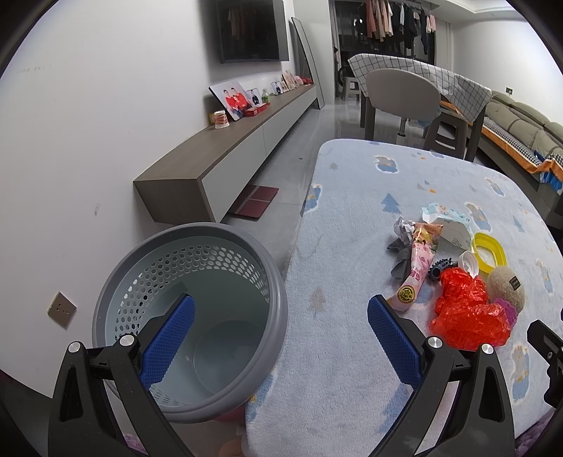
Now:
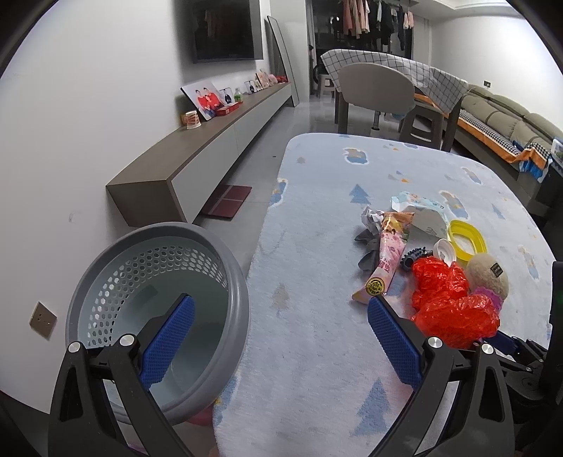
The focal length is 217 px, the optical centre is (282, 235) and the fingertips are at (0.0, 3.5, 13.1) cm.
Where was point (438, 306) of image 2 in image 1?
[457, 310]
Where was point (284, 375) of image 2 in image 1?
[318, 374]
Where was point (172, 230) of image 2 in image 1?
[208, 230]
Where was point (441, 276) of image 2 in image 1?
[464, 286]
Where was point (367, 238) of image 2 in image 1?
[399, 247]
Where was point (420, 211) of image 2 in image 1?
[448, 223]
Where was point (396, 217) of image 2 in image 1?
[426, 228]
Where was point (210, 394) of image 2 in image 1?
[245, 393]
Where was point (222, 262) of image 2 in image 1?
[261, 263]
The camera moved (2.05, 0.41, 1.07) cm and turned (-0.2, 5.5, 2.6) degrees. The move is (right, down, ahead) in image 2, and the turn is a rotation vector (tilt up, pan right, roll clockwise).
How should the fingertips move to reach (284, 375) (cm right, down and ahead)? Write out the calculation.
Same point in image 1: (318, 374)
Lens distortion: too large to triangulate
Estimated depth ≈ 15.7 cm
Right of the camera ≈ 0.2 cm
Down from the camera ≈ 12.0 cm
From the fingertips = (right, down, depth) - fingertips = (0.2, 12.0, 15.7) - (0.0, 3.5, 13.1) = (0.2, 8.5, 2.6) cm
Between the fingers? no
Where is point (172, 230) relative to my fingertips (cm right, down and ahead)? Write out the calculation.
Same point in image 1: (208, 230)
Lens distortion: too large to triangulate
Estimated depth ≈ 27.3 cm
Right of the camera ≈ -15.2 cm
Down from the camera ≈ -0.7 cm
From the fingertips = (right, down, depth) - fingertips = (-15.2, -0.7, 27.3) - (0.0, 3.5, 13.1) = (-15.2, -4.2, 14.2) cm
Between the fingers? no
